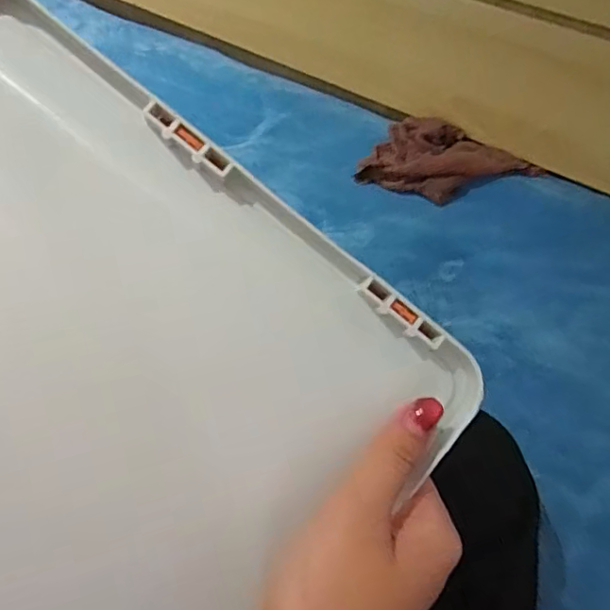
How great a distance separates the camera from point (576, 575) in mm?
466

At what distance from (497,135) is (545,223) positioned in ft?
0.48

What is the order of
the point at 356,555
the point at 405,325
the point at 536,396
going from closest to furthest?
the point at 356,555, the point at 405,325, the point at 536,396

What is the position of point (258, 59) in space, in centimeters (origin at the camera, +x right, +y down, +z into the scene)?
(-7.7, -40.2, 90.9)

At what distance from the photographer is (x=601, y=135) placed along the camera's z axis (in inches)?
26.66

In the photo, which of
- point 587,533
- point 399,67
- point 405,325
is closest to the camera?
point 405,325

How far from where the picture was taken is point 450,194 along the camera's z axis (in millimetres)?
717

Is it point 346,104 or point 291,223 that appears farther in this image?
point 346,104

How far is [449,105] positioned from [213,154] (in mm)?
638

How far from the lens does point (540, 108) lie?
704mm

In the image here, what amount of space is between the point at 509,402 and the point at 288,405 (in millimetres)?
391

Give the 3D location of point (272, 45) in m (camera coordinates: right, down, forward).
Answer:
(-0.053, -0.419, 0.896)

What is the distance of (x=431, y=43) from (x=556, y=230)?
30.4cm

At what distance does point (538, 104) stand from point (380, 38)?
0.798 ft

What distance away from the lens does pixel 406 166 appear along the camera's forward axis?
0.72m

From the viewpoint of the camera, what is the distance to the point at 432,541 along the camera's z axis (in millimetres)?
205

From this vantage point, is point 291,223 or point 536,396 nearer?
point 291,223

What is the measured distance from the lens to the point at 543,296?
0.64 m

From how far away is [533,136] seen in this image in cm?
72.0

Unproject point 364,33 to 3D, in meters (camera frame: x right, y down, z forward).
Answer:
(0.085, -0.393, 0.802)

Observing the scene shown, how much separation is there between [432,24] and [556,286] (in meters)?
0.39

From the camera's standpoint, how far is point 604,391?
1.855 feet

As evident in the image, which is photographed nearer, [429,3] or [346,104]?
[429,3]
